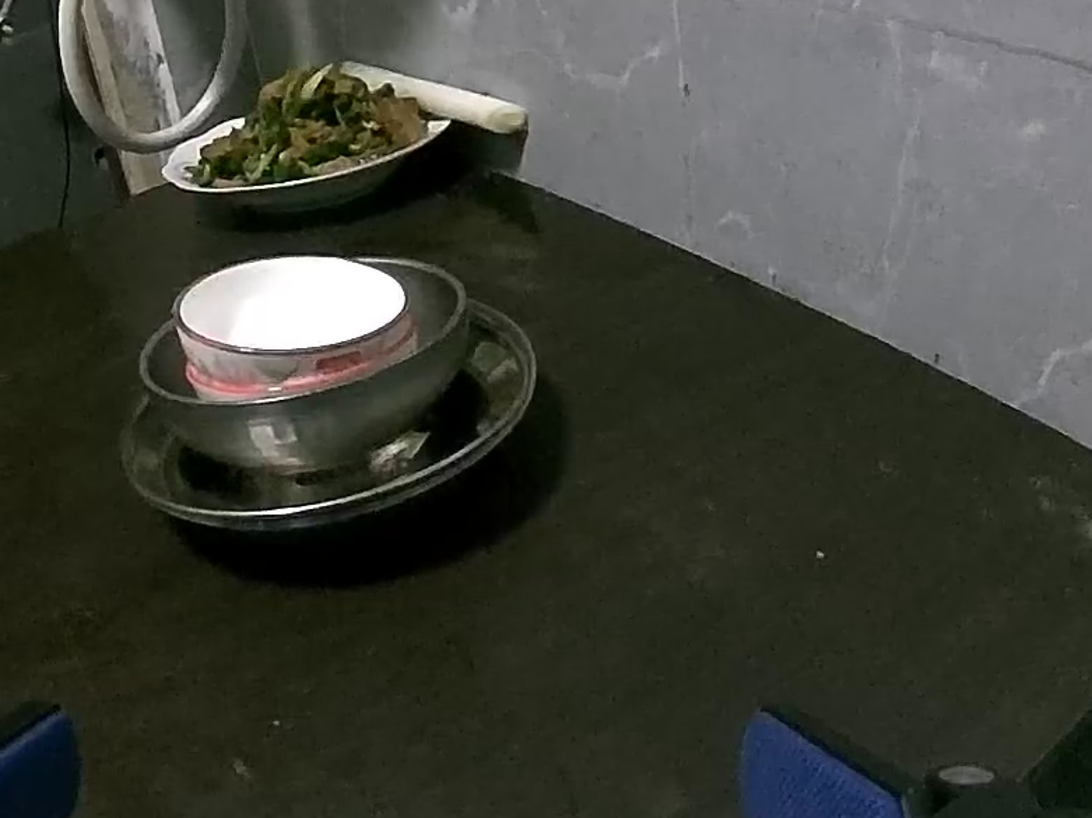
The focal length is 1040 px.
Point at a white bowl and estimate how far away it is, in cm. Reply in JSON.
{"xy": [292, 320], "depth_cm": 37.8}
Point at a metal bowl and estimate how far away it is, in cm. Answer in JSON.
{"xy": [323, 428], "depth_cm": 35.5}
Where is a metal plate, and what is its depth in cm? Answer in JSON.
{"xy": [369, 491], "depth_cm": 34.3}
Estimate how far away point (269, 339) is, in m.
0.367
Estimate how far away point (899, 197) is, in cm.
39.4
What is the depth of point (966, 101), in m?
0.341
